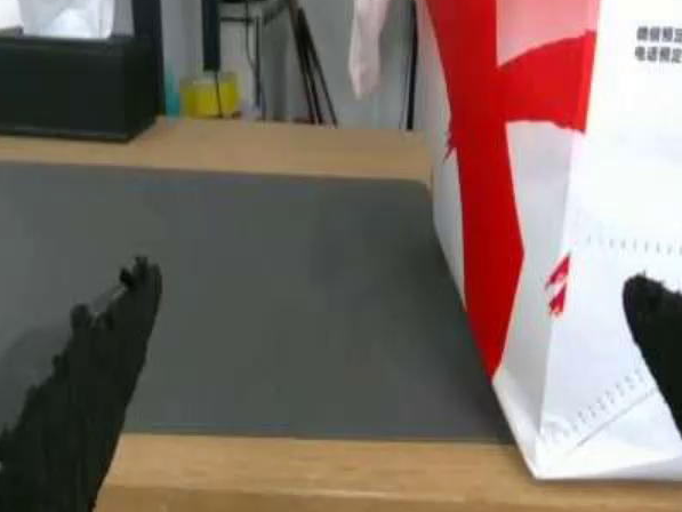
(1) Which is closer: point column 456, row 165, point column 56, row 457?
Solution: point column 56, row 457
(2) In this picture, how far from the camera is point column 408, row 144?
Solution: 0.804 m
(3) How far is point column 408, row 144 located from point column 537, row 375?
Solution: 0.568 m
